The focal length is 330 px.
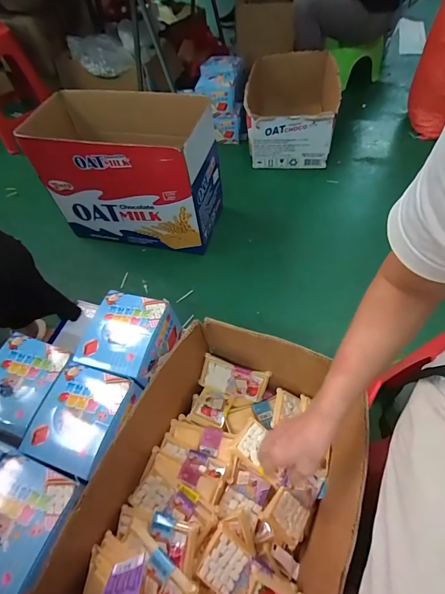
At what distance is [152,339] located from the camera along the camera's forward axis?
25.35 inches

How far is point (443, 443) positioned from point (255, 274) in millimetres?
945

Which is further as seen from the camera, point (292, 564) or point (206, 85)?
point (206, 85)

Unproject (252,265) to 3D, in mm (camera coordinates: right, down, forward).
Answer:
(116, -120, 1262)

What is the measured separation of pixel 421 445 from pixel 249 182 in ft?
4.351

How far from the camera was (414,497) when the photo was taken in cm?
31.4

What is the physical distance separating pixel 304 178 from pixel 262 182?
18.8cm

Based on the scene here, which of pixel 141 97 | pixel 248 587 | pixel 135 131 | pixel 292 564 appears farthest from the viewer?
pixel 135 131

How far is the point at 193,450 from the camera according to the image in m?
0.606

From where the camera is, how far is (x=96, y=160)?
3.261ft

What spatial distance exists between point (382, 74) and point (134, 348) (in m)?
2.162

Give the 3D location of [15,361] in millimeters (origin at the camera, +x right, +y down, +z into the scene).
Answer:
(-401, 124, 640)

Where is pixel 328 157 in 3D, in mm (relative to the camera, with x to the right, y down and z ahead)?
(468, -615, 1456)

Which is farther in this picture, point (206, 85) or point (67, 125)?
point (206, 85)

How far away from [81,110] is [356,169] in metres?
1.125

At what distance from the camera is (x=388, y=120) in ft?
5.542

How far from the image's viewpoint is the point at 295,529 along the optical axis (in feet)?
1.799

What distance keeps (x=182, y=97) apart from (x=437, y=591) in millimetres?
1220

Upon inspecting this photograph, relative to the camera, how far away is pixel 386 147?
5.020 ft

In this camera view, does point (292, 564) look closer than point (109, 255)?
Yes

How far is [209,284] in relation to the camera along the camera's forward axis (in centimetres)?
119.0

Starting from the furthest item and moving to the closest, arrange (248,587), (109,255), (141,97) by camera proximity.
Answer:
(109,255)
(141,97)
(248,587)

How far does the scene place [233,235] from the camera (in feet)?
4.323
